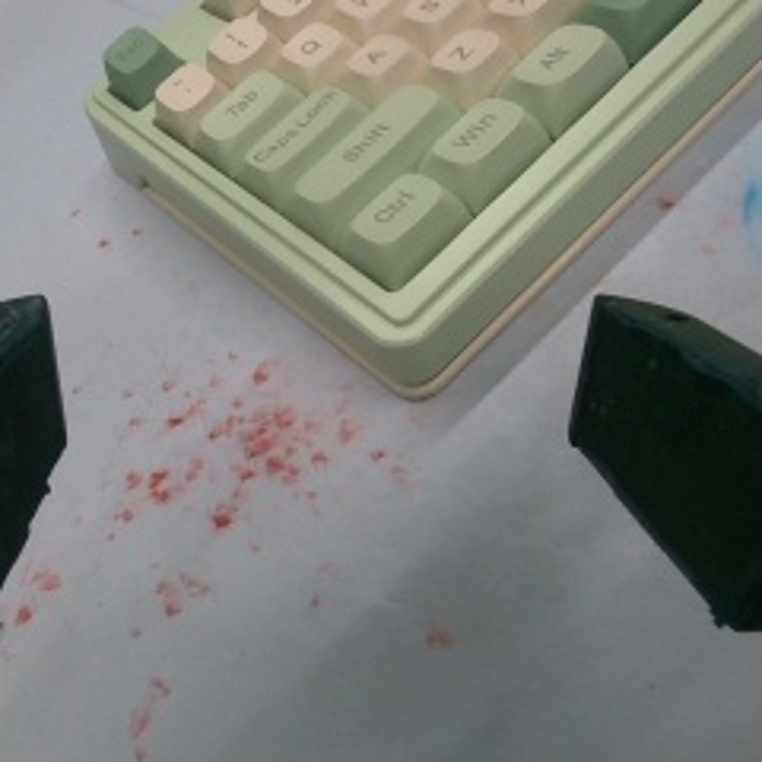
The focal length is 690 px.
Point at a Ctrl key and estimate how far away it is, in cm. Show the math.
Location: (398, 236)
Opposite edges: (363, 270), (444, 189)
Size in the image = sqrt((444 - 363)^2 + (270 - 189)^2) = 115 px
Actual size: about 2.2 cm
Distance = focal length * actual size / size in the image = 690 * 2.2 / 115 = 13.2 cm
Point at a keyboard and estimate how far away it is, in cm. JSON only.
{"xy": [398, 147], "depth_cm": 14.4}
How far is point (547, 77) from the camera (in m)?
0.138
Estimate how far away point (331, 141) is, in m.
0.156
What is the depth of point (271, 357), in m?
0.168
